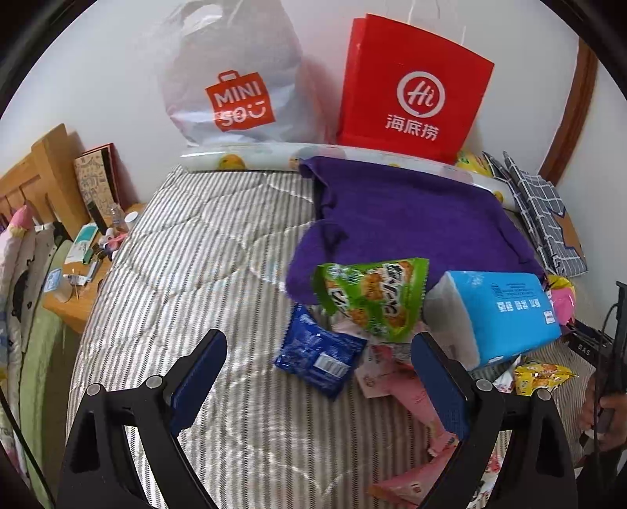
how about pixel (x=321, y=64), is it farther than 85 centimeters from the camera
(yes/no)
No.
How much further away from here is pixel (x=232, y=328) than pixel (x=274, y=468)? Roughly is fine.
Around 7 centimeters deeper.
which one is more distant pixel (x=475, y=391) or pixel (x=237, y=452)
Pixel (x=237, y=452), it's more distant.
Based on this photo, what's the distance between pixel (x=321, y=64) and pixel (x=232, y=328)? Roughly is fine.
I'd say 47 centimeters.
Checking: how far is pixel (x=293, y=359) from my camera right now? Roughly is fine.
17 centimeters from the camera.
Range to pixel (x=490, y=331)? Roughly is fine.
Somewhere near 15 centimeters.
